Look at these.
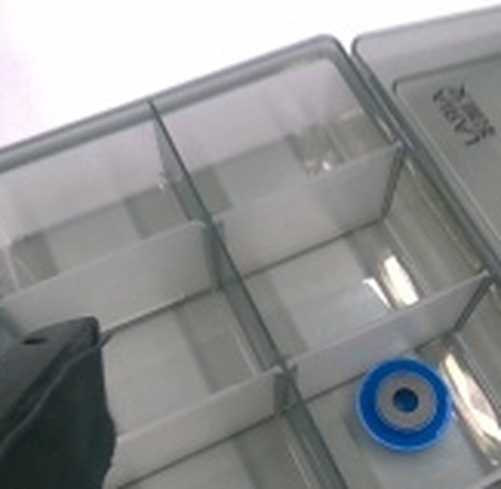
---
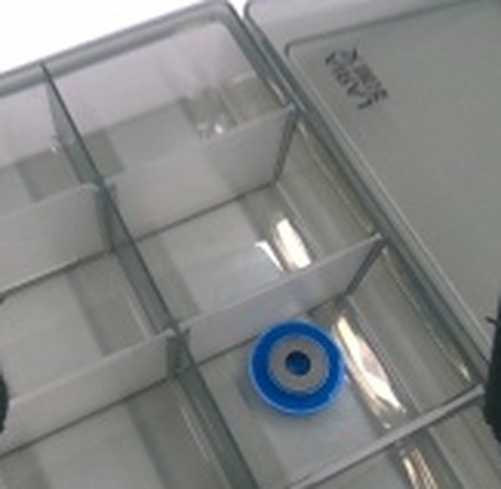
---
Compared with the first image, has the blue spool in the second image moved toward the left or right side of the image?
left
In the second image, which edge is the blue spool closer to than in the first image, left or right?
left
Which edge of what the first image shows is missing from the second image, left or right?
left
